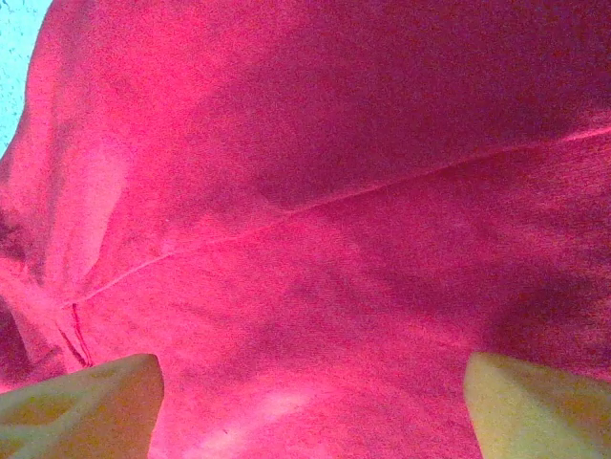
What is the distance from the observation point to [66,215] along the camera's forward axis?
206 mm

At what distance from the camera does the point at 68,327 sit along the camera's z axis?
0.887ft

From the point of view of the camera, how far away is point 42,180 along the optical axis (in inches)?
8.25

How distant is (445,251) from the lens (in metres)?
0.10

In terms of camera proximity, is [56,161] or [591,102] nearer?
[591,102]

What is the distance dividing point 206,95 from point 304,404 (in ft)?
0.40

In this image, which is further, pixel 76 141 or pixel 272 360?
pixel 76 141

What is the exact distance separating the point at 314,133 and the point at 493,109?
0.05 m

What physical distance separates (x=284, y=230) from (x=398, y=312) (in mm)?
44

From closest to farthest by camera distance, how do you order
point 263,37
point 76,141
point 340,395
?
1. point 263,37
2. point 340,395
3. point 76,141

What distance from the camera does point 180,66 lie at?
12.4 centimetres

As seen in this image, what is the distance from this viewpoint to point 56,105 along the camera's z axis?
0.559 ft

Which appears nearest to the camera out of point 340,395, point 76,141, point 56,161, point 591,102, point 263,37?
point 591,102

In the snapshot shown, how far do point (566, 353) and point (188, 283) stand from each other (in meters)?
0.14

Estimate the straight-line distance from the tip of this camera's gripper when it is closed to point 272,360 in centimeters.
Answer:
6.0

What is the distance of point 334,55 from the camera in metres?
0.10

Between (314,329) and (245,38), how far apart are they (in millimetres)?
95

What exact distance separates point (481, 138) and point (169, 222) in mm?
124

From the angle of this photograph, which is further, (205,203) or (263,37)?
(205,203)

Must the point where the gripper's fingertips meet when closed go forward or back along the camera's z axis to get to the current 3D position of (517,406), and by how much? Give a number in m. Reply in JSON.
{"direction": "back", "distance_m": 0.022}

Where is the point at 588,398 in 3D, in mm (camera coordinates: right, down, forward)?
(53, 31, 69)

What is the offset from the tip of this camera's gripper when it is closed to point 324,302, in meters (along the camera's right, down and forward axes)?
(0.004, -0.012, 0.031)

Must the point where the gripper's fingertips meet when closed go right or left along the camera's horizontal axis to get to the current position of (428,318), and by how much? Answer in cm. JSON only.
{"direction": "right", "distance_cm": 3.2}

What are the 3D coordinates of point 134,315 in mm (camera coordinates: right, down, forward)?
(-97, 46, 209)

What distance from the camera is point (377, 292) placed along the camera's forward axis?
4.37 inches

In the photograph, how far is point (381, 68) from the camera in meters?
0.09

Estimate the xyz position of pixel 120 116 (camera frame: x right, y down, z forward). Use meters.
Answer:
(-0.075, -0.047, 0.150)
